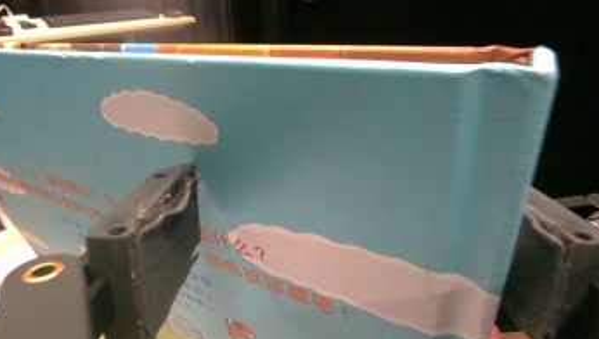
I'd like the distance from the camera to the upright book @ (340, 184).
about 7.6cm
So how far away from us is the spot at pixel (309, 217) in this picture?
about 8.6cm
What depth does the camera see the spot at pixel (312, 80) at?
about 6.7cm
Please tell me the depth of the spot at pixel (148, 68) as seen from the camera.
about 8.8cm
In this picture, how far from the camera is the spot at pixel (322, 130)?
about 7.2cm
How much distance lies between the upright book @ (340, 184) and the spot at pixel (418, 82), point to point?
about 2.6cm
What's the camera's distance to the spot at pixel (326, 118)?
about 7.0cm
